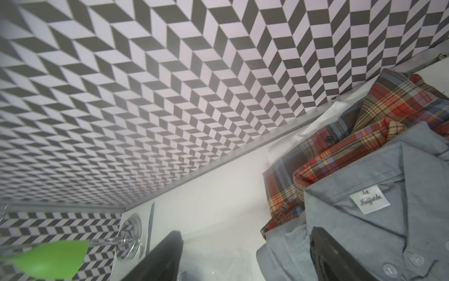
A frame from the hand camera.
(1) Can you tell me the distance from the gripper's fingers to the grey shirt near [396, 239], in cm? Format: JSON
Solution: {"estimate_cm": 19.6}
